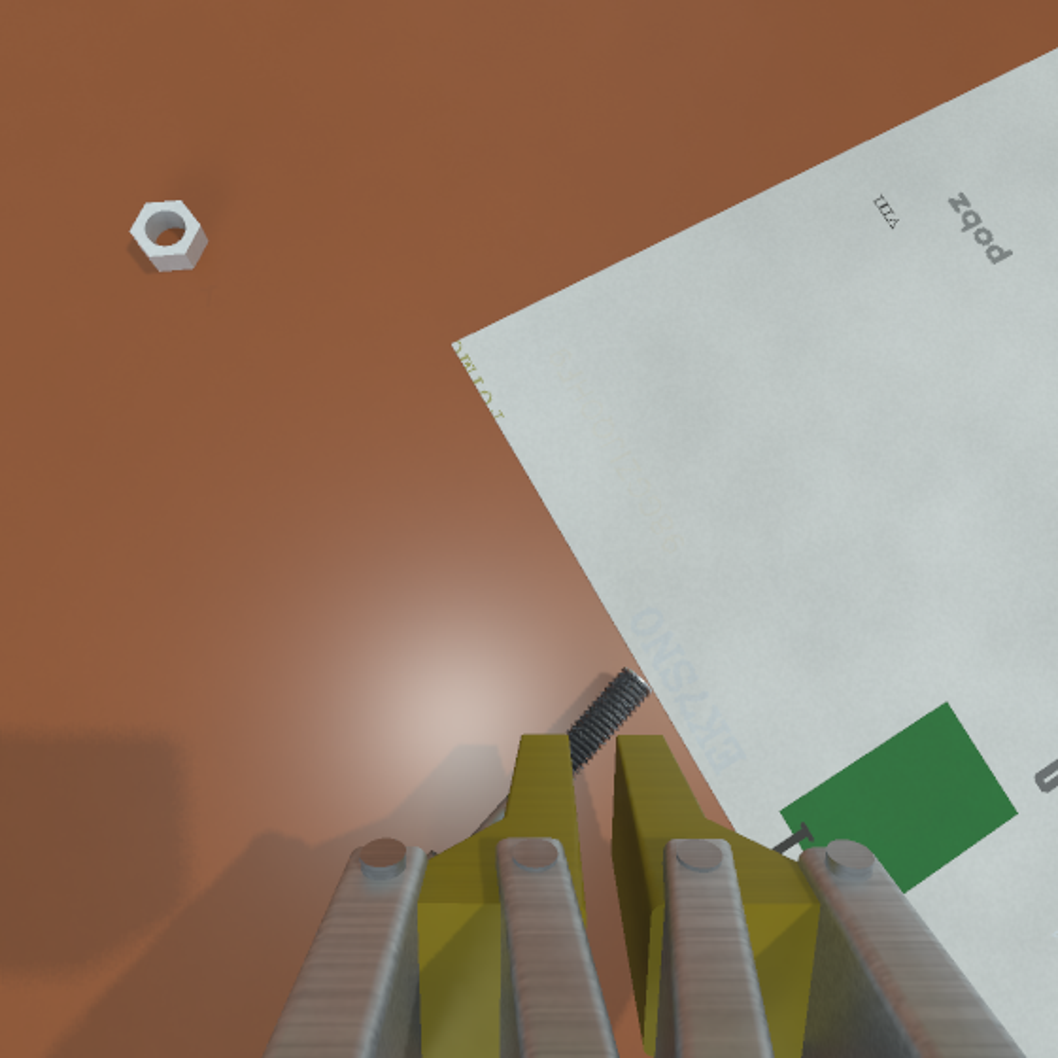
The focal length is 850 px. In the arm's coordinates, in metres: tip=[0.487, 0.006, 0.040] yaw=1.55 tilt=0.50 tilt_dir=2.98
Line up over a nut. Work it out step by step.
Nut: at (161, 221)
Going straight down, the gripper lands at: (573, 787)
Error right in the image ≈ -0.070 m
Error up in the image ≈ 0.090 m
Image right, in the arm's axes = (cos(yaw), sin(yaw)) = (cos(1.55), sin(1.55)) = (0.021, 1.000)
Image up, in the arm's axes = (-sin(yaw), cos(yaw)) = (-1.000, 0.021)
Move = error right × image right + error up × image up = -0.070 × (0.021, 1.000) + 0.090 × (-1.000, 0.021) = (-0.091, -0.068) m
Goal = tip + move = (0.487, 0.006) + (-0.091, -0.068) = (0.396, -0.062) m
Length of the move = √((-0.091)² + (-0.068)²) = 0.114 m
Lined up already (within 0.02 m)? 0.114 ≥ 0.02, so no
